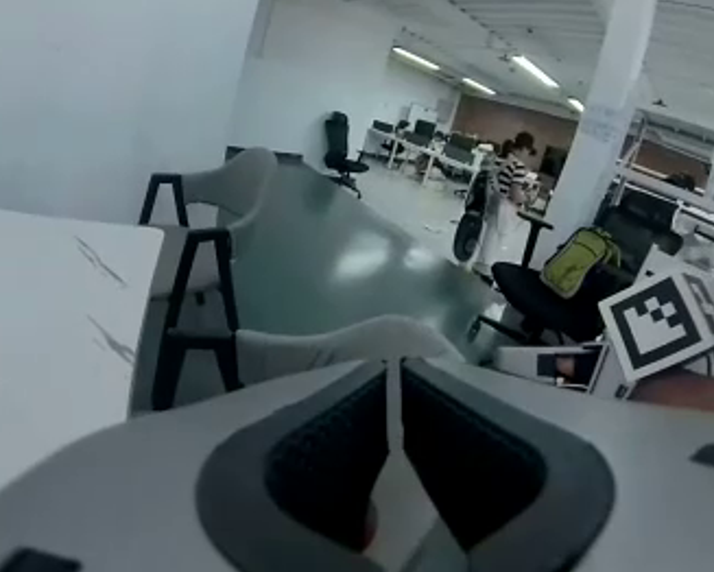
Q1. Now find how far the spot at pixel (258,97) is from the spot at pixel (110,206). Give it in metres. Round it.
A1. roughly 3.2 m

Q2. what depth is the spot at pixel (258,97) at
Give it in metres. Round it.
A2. roughly 3.7 m

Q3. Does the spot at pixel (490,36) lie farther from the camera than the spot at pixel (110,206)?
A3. yep

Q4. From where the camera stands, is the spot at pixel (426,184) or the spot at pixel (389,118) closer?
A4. the spot at pixel (389,118)

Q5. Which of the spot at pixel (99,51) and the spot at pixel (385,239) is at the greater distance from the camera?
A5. the spot at pixel (385,239)

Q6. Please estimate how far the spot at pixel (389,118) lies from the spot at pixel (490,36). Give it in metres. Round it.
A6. roughly 2.2 m

